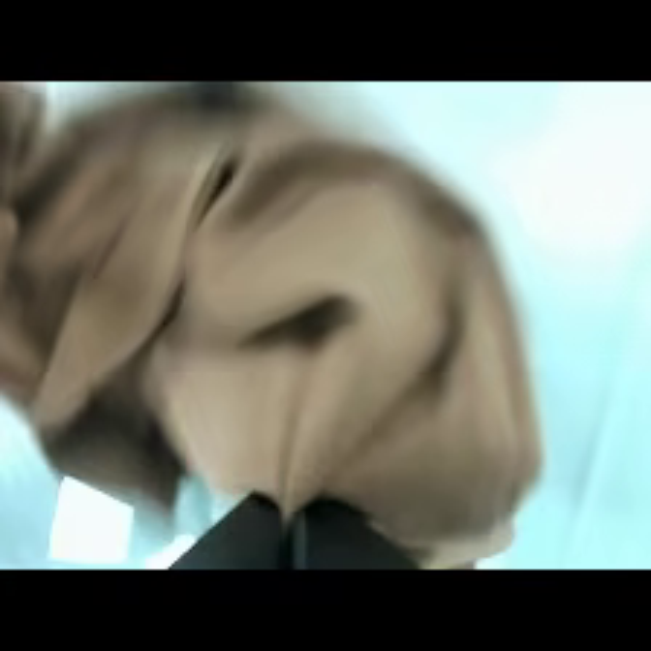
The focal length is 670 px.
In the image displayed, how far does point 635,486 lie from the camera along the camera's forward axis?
288 millimetres

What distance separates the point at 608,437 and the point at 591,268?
2.89 inches

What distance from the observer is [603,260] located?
0.282 metres

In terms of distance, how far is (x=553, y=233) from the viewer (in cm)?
29.0

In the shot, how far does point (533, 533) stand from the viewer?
0.310 meters

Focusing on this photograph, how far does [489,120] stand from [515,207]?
0.040 meters

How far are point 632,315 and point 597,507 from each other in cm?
8.6

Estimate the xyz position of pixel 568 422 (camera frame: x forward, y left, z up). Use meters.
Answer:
(0.297, -0.127, -0.027)

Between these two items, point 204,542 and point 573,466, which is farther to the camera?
point 573,466

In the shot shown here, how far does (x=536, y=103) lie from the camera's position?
0.285m

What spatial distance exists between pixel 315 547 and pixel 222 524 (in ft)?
0.076

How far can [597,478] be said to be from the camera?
0.294 m

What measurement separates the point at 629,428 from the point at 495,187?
0.392 feet

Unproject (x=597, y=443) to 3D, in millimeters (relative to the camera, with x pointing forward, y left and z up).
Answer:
(292, -138, -36)

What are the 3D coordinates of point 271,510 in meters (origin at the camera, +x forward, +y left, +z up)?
(0.163, 0.003, -0.036)

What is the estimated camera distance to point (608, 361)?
0.939 feet

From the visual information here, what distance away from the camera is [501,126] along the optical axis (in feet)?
0.958

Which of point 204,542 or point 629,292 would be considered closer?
point 204,542

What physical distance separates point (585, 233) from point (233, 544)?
0.220m

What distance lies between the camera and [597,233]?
282 mm
